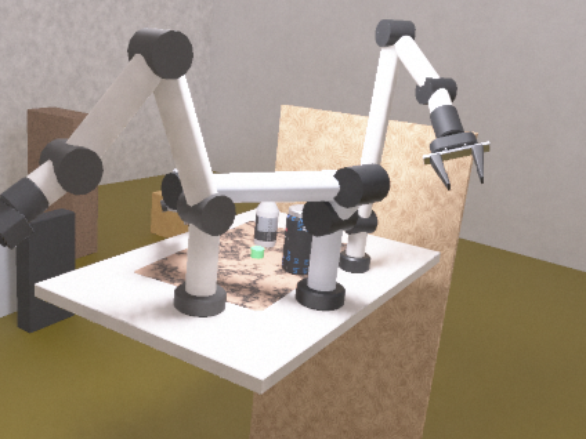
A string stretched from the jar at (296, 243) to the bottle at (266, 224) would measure 19 cm.
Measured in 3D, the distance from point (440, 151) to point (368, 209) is 28 cm.
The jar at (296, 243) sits 148 cm from the camera.
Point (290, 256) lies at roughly 149 cm from the camera.
